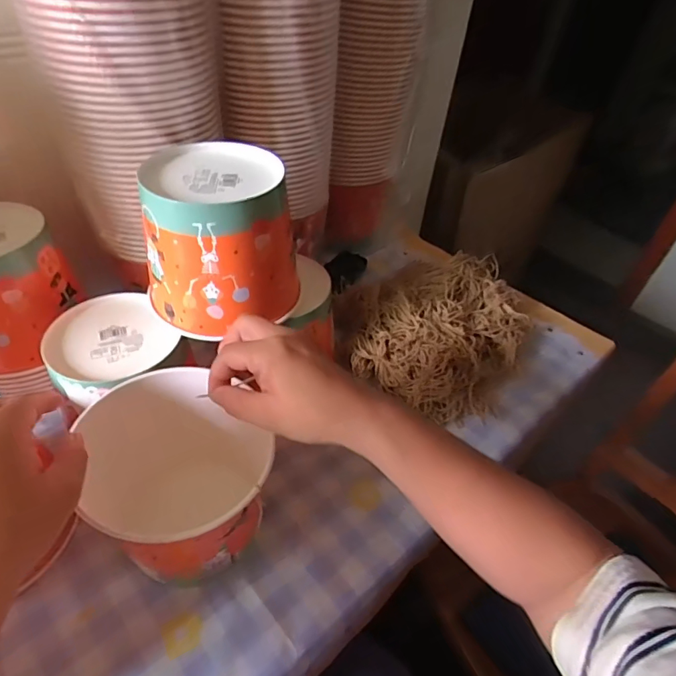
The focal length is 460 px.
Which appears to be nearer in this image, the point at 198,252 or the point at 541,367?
the point at 198,252

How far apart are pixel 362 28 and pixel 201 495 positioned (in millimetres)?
623

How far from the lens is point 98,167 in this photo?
1.558 ft

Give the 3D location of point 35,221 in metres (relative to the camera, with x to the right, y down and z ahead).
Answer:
(-0.333, -0.128, 0.502)

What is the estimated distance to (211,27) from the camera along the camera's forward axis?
0.462 meters

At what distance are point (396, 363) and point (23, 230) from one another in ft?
1.485

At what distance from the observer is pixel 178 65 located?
441 mm

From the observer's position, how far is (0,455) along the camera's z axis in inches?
10.29

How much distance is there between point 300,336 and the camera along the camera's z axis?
12.70 inches

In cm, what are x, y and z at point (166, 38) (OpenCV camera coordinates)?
(-15.4, -26.8, 42.1)

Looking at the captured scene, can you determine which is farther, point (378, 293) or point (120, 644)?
point (378, 293)

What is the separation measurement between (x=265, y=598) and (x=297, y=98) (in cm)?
52.9

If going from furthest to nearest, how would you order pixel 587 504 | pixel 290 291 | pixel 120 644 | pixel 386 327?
pixel 587 504
pixel 386 327
pixel 290 291
pixel 120 644

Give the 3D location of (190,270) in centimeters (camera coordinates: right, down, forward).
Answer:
(-13.3, -6.1, 41.6)

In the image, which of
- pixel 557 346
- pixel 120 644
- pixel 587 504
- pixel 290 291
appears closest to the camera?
pixel 120 644

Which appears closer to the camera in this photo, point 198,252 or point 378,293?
point 198,252

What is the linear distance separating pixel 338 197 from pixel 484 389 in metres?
0.397

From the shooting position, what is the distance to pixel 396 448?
31.2cm

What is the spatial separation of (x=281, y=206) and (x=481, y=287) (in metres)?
0.380

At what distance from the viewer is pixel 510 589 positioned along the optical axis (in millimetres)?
345

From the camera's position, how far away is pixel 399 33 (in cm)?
62.8

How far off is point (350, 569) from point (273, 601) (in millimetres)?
78

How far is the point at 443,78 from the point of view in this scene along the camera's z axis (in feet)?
3.418
